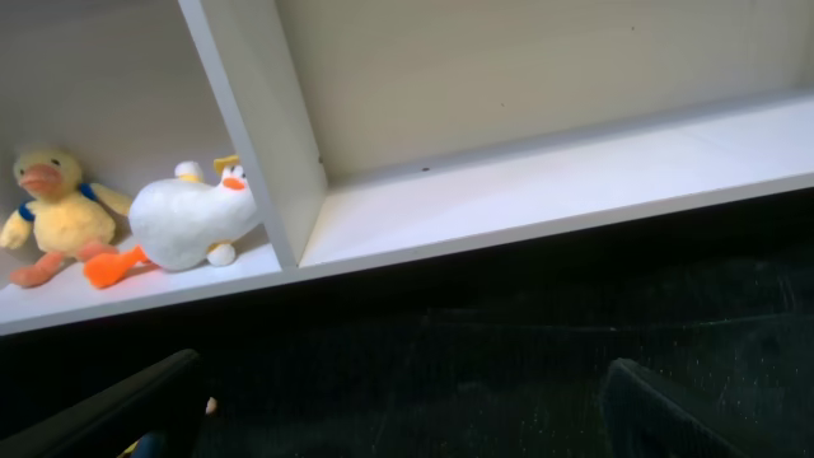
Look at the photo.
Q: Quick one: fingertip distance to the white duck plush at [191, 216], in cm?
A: 29.3 cm.
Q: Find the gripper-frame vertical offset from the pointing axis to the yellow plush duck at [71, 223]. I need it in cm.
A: Down 10.9 cm.
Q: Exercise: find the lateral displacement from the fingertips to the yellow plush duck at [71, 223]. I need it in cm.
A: Left 33.1 cm.
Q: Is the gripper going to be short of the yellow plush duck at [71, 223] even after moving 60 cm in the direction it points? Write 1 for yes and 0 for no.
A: 0
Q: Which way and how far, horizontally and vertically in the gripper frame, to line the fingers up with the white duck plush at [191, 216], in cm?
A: Left 17.6 cm / down 7.3 cm.
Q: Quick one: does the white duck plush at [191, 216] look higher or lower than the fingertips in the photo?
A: Higher.
